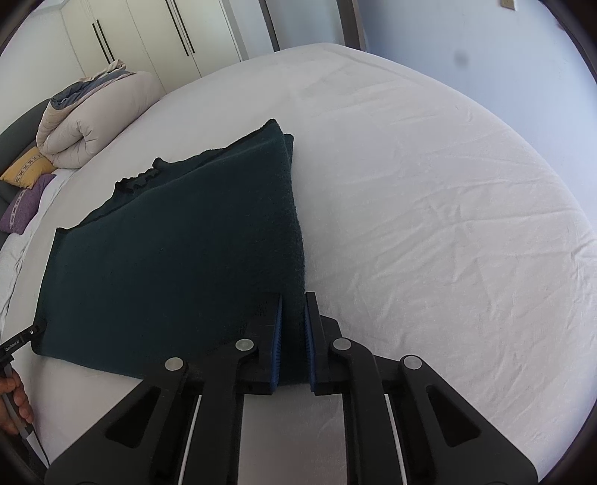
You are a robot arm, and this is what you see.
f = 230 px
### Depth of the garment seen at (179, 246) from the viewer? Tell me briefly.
It's about 17.7 cm away.

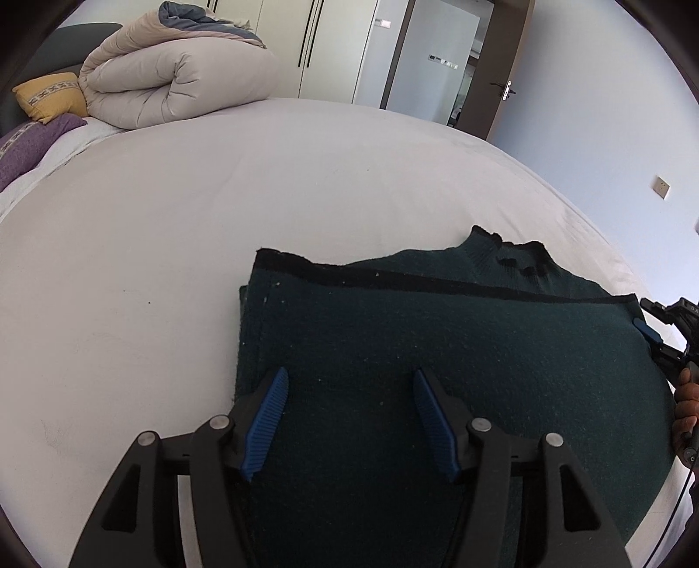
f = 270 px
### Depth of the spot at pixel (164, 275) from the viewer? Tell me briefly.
It's about 14.9 cm away.

